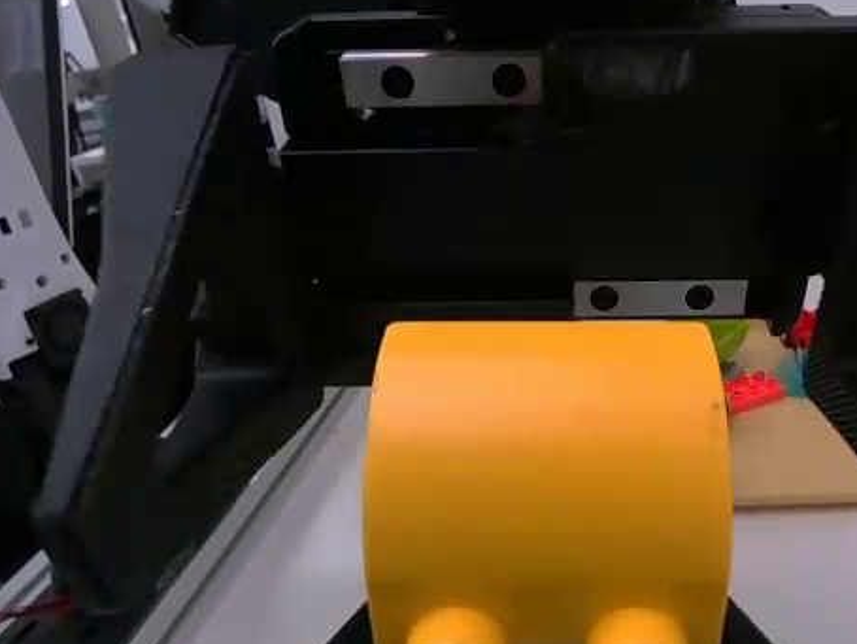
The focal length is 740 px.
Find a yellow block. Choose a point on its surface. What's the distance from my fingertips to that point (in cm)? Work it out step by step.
Where the fingertips would meet: at (545, 616), depth ≈ 9.5 cm
Yellow block: at (548, 505), depth ≈ 6.1 cm
Forward = object depth − fingertip depth = 6.1 − 9.5 = -3.4 cm
Right of the fingertips ≈ 0.0 cm
Down from the fingertips ≈ -2.2 cm
Straight-line distance = √(forward² + right² + down²) = √((-3.4)² + 0.0² + (-2.2)²) = 4.0 cm
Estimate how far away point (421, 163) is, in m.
0.13
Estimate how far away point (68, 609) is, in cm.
42.1
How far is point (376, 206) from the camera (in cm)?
13.2
